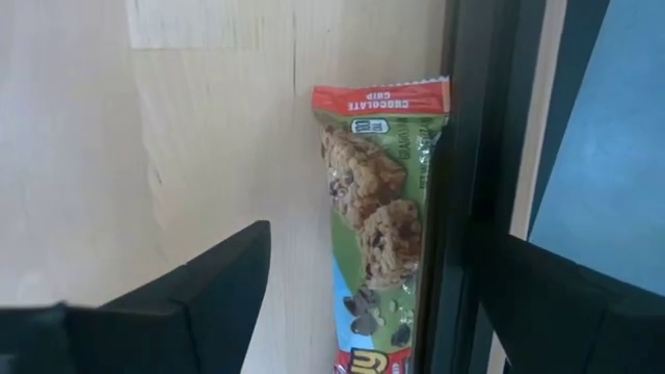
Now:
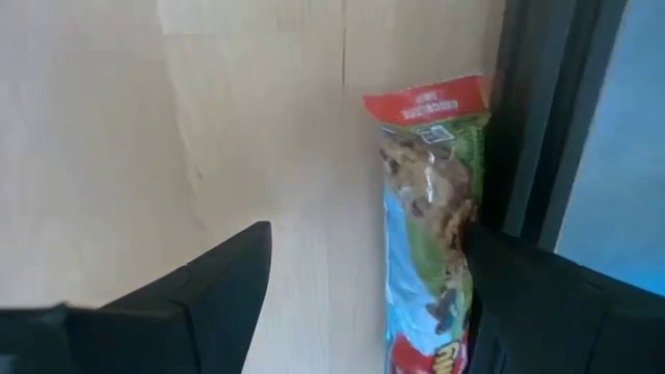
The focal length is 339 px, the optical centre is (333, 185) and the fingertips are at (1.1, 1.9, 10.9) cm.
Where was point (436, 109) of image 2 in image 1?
[384, 106]
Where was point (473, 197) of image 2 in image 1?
[409, 200]
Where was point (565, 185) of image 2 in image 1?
[509, 188]
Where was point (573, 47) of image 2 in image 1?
[503, 46]
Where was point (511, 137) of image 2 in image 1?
[448, 139]
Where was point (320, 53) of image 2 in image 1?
[272, 62]
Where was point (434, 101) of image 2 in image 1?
[385, 99]
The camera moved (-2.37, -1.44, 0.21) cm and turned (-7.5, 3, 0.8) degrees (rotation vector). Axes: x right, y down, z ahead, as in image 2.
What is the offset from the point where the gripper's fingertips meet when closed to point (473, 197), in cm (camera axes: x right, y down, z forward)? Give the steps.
Match in image 1: (409, 200)
Lens distortion: small
Without the rotation = (409, 200) rotated by (7.5, -3, -0.8) degrees = (391, 155)
Shift in x = 391 − 473 = -82 px
Pixels from centre = 391 − 333 = 58 px
Depth = (focal length × move right − pixels from centre × move ahead) / shift = (339 × (-2.37) − 58 × 0.21) / (-82) = (-803.43 − 12.18) / (-82) = -815.61 / (-82) = 9.9 cm
Right of the camera = (x − centre x) × depth / focal length = (473 − 333) × 9.9 / 339 = 4.1 cm
Down from the camera = (y − centre y) × depth / focal length = (197 − 185) × 9.9 / 339 = 0.4 cm
Offset = (right, down, depth) − fingertips = (4.1, 0.4, 9.9) − (1.1, 1.9, 10.9) = (3.0, -1.5, -1.0) cm
Is that point where the fingertips would close? maybe
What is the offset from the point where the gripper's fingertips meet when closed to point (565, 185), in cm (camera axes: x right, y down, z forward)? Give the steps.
Match in image 1: (509, 188)
Lens distortion: small
Without the rotation = (509, 188) rotated by (7.5, -3, -0.8) degrees = (488, 142)
Shift in x = 488 − 565 = -77 px
Pixels from centre = 488 − 333 = 155 px
Depth = (focal length × move right − pixels from centre × move ahead) / shift = (339 × (-2.37) − 155 × 0.21) / (-77) = (-803.43 − 32.55) / (-77) = -835.98 / (-77) = 10.9 cm
Right of the camera = (x − centre x) × depth / focal length = (565 − 333) × 10.9 / 339 = 7.5 cm
Down from the camera = (y − centre y) × depth / focal length = (185 − 185) × 10.9 / 339 = 0.0 cm
Offset = (right, down, depth) − fingertips = (7.5, 0.0, 10.9) − (1.1, 1.9, 10.9) = (6.4, -1.9, 0.0) cm
Is that point where the fingertips would close? no
